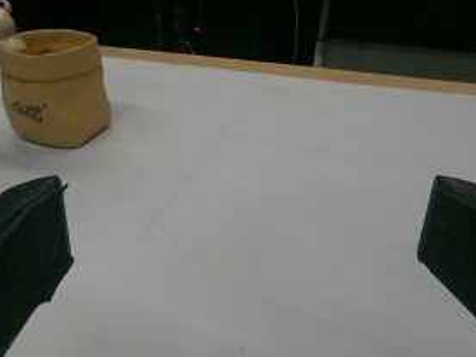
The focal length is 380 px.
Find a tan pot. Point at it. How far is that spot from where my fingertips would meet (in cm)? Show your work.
Where the fingertips would meet: at (241, 202), depth ≈ 11.2 cm
Tan pot: at (54, 90), depth ≈ 27.6 cm
Ahead = object depth − fingertip depth = 27.6 − 11.2 = 16.4 cm
Right of the fingertips ≈ -12.5 cm
Down from the fingertips ≈ -7.2 cm
Straight-line distance = √(ahead² + right² + down²) = √(16.4² + (-12.5)² + (-7.2)²) = 21.8 cm
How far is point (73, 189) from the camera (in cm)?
26.0
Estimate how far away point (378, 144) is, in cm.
29.7
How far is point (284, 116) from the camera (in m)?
0.341
